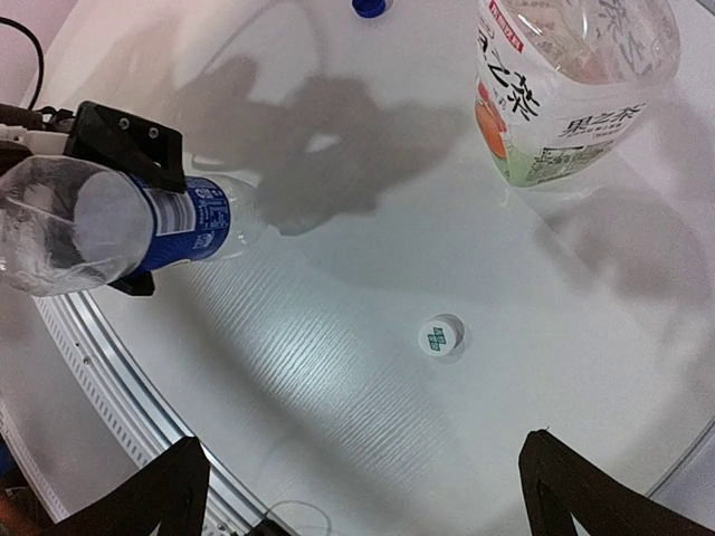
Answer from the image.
What left-right shift would put the TCP in line with the bottle seen at column 85, row 226? Reply in plain English.

Roughly 11.8cm left for the bottle seen at column 85, row 226.

what's the side-to-side gap from the fingers to the blue label seen at column 192, row 220
Reply in plain English.

Just about 9.1cm left.

How far ahead of the fingertips is the bottle seen at column 85, row 226, measured along the gripper's pointing direction? Reply in plain English.

Around 6.7cm to go.

I need the approach-axis distance from the fingertips to the blue label seen at column 192, row 220. Reply in plain English.

12.3cm in the pointing direction.

